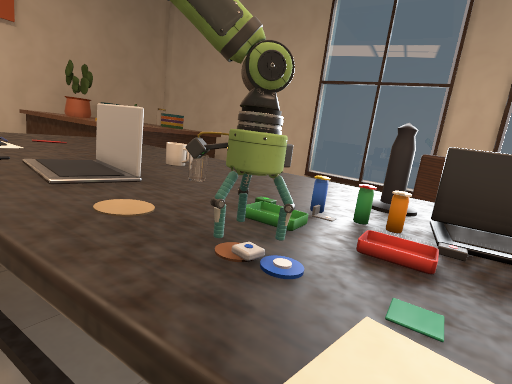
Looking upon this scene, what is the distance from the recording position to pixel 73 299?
1.094 feet

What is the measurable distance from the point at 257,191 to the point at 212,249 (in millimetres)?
534

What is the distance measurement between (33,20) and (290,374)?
4.495m

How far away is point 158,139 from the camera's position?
3112mm

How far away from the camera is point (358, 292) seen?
410 millimetres

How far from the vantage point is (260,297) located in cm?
36.5

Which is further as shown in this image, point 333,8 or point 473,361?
point 333,8

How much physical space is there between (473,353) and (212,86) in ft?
15.151

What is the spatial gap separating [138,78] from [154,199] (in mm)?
4497

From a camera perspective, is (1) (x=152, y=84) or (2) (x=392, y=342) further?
(1) (x=152, y=84)

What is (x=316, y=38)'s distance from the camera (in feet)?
11.839

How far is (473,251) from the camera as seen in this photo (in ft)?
2.049

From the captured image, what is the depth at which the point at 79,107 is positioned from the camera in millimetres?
3244

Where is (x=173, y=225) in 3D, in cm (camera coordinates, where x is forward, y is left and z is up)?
(57.6, 15.7, -6.4)

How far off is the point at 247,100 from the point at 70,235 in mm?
343

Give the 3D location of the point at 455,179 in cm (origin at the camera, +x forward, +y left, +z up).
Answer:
(80.8, -53.3, 3.3)

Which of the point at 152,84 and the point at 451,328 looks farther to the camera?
the point at 152,84

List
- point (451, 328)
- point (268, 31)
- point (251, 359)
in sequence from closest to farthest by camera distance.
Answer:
point (251, 359)
point (451, 328)
point (268, 31)

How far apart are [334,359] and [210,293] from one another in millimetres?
155

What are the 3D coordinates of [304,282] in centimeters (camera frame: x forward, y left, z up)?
(41.8, -6.7, -12.5)

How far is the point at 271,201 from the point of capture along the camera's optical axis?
808 mm

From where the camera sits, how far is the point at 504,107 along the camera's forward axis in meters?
2.759

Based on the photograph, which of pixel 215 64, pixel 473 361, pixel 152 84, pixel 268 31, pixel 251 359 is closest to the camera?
pixel 251 359
